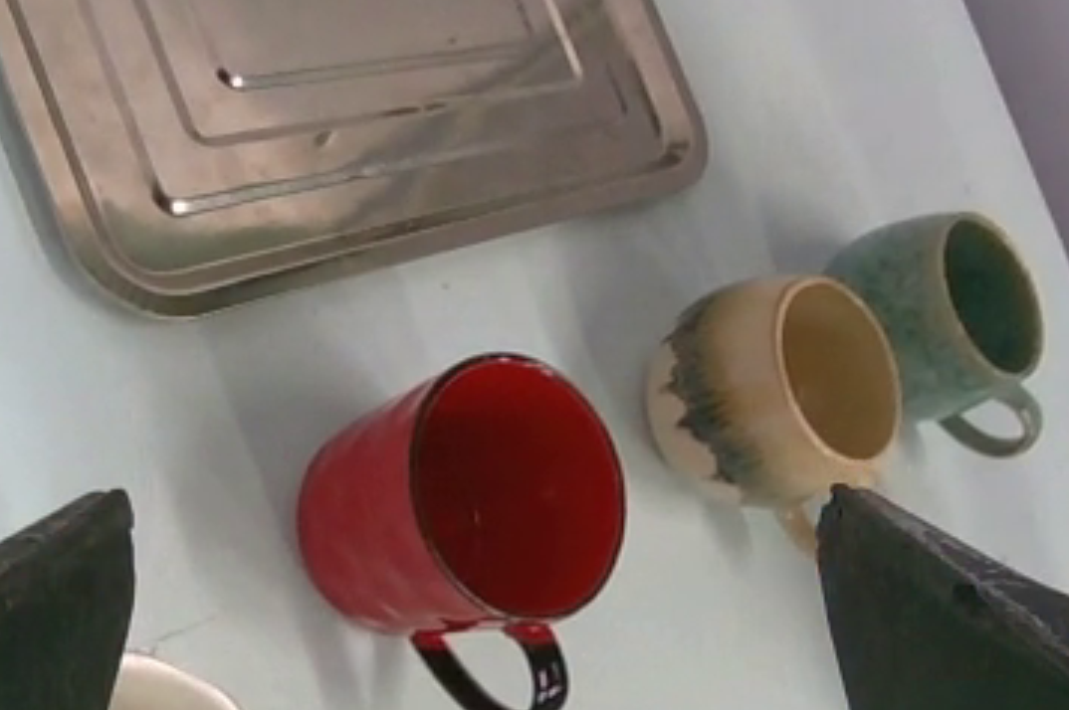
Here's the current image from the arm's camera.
If the robot grabbed the red mug at (x=464, y=511) when it meant to grab the tan mug at (x=774, y=371), did it err to the left or right?
Answer: left
Going left to right through the image, is the tan mug at (x=774, y=371) the first of the red mug at (x=464, y=511) and the tan mug at (x=774, y=371) you would count?
Answer: no
